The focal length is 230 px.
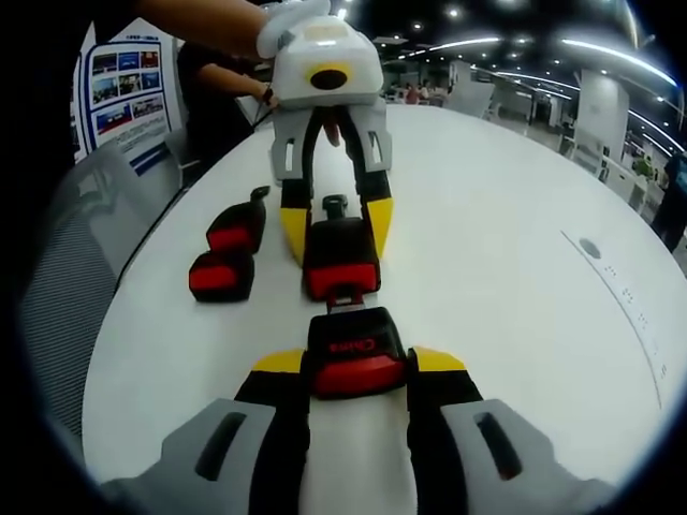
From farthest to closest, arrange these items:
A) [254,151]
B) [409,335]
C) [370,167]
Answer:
[254,151] → [370,167] → [409,335]

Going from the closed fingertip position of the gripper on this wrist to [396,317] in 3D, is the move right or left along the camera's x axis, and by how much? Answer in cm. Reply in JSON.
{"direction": "right", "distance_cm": 2.6}

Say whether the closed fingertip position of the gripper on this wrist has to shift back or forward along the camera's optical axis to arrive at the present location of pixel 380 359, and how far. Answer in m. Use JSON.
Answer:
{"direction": "back", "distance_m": 0.026}

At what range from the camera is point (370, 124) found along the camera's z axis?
0.162 metres

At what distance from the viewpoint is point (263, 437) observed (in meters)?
0.043

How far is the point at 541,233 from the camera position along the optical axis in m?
0.209

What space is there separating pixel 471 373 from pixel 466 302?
2.21 inches

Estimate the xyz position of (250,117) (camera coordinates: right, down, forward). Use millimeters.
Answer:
(-469, -629, 843)

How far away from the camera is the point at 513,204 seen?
0.262m

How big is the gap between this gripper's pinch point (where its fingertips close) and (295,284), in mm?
75

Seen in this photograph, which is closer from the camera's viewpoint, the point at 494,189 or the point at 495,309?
the point at 495,309

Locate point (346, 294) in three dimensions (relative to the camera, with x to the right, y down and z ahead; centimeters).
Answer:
(-0.4, 2.8, 14.8)

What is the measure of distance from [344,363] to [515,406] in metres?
0.109

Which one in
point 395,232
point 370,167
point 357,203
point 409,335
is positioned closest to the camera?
point 409,335

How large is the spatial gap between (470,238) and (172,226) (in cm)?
39.3

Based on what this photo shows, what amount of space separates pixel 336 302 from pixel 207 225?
21.7cm

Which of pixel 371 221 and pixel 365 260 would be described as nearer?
pixel 365 260

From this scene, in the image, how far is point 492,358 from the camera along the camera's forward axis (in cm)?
11.2

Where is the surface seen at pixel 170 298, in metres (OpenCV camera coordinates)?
(-0.170, 0.043, 0.159)

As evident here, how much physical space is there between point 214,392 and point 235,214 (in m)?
0.159

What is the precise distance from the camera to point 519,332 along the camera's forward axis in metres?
0.122

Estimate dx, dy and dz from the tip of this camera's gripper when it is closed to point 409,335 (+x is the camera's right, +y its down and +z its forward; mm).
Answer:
(33, -10, 8)

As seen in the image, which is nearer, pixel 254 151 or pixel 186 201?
pixel 186 201

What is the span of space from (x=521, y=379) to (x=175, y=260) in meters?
0.333

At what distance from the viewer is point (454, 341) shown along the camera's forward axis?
0.413 ft

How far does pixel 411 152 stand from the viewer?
16.52 inches

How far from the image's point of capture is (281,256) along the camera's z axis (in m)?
0.197
